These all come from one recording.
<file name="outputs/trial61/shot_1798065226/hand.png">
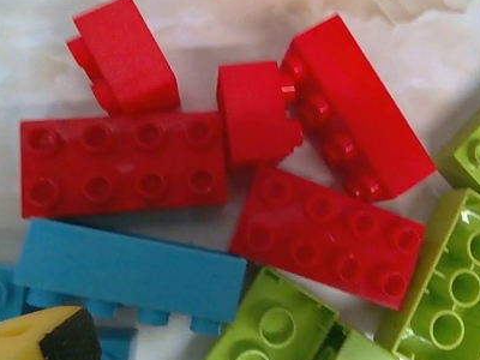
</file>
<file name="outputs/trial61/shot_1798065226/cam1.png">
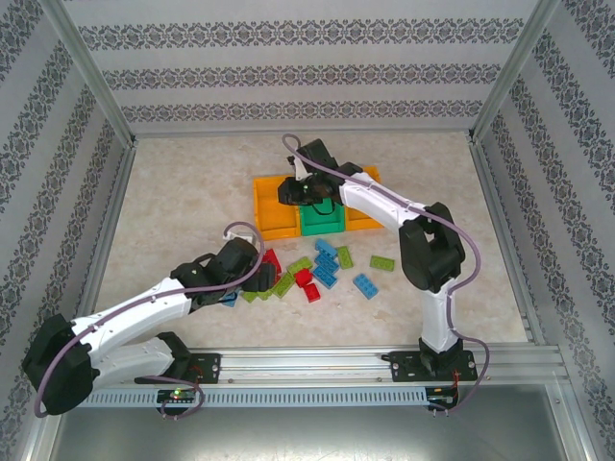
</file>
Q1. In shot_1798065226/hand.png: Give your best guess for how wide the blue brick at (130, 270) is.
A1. Best guess: 21 millimetres.

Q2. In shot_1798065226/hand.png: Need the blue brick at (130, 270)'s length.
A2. My estimate is 64 millimetres.

